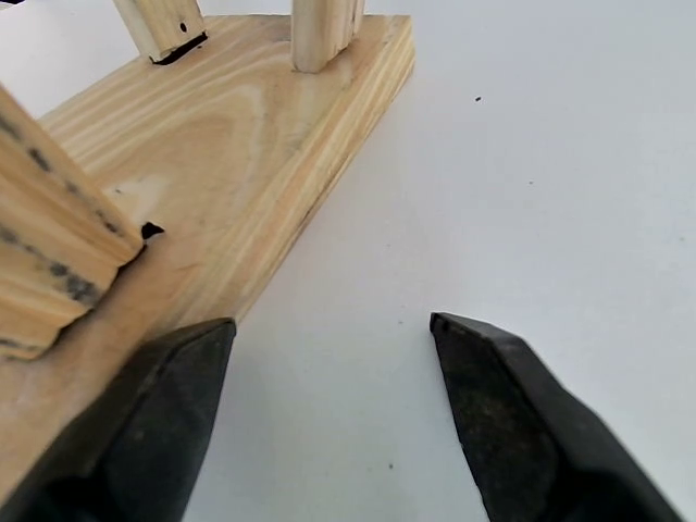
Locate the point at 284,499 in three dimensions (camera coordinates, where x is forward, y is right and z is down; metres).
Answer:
(0.084, -0.015, 0.053)

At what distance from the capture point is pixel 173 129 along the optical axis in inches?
5.47

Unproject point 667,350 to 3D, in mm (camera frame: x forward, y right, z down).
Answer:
(88, 87, 16)

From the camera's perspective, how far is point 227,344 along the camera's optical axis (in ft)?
0.29

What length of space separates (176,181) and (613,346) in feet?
0.48

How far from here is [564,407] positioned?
5.7cm

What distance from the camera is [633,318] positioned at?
0.309ft

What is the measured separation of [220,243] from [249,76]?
3.88 inches

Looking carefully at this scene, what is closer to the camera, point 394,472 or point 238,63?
point 394,472

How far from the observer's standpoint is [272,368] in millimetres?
104

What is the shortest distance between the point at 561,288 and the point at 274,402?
0.09 m

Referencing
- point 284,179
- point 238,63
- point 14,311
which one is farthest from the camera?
point 238,63

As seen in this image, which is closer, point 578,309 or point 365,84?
point 578,309

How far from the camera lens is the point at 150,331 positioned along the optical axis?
0.282ft

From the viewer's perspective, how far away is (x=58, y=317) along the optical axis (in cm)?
8.6

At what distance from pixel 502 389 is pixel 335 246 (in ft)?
0.26

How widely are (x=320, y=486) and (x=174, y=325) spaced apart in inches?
2.27

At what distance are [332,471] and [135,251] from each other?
0.270 feet

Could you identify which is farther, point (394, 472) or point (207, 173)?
point (207, 173)

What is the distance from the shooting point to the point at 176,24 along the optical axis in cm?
17.7

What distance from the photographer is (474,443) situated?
72 mm

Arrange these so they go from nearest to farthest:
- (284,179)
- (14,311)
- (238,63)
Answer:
(14,311) < (284,179) < (238,63)

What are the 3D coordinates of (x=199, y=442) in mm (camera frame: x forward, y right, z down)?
(75, -32, 35)
